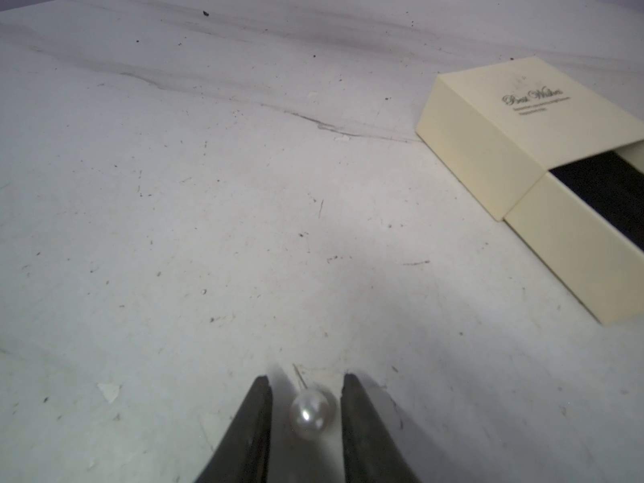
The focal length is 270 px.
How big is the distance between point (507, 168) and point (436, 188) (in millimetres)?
35

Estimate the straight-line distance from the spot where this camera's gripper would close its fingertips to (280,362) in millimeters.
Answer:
15

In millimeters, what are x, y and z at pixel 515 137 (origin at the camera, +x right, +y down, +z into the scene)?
(92, -47, 136)

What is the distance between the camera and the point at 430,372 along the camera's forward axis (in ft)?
0.356

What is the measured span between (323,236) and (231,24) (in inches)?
10.44

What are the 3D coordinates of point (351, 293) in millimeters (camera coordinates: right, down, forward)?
(13, 22, 123)

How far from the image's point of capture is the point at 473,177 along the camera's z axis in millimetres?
159

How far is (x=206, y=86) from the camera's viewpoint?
0.671 ft

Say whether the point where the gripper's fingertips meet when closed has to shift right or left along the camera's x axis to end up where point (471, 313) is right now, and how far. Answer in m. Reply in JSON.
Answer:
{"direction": "right", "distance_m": 0.071}

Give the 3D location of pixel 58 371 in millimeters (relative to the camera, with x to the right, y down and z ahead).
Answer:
(-98, 45, 94)

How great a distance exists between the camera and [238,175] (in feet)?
0.511

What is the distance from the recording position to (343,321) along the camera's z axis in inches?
4.55

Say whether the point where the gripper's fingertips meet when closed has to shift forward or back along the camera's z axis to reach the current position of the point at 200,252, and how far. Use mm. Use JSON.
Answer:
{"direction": "forward", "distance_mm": 31}

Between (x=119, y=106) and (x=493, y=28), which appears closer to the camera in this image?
(x=119, y=106)

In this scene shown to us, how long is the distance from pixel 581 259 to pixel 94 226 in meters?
0.226

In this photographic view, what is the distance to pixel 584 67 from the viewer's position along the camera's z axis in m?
0.271

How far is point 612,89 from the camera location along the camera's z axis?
0.250 metres

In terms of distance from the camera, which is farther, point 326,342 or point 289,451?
point 326,342

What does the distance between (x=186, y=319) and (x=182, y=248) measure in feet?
0.111

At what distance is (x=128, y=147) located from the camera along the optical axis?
16.1 centimetres

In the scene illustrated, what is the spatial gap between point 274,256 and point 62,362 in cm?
8.9

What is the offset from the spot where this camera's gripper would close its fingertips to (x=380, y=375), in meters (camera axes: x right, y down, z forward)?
(0.028, -0.002, 0.010)

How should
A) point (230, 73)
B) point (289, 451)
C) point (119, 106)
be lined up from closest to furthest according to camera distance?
point (289, 451) < point (119, 106) < point (230, 73)

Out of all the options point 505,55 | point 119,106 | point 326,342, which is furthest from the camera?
point 505,55

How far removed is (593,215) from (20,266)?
24.6 centimetres

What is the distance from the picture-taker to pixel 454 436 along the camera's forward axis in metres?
0.098

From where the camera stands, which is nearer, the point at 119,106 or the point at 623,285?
the point at 623,285
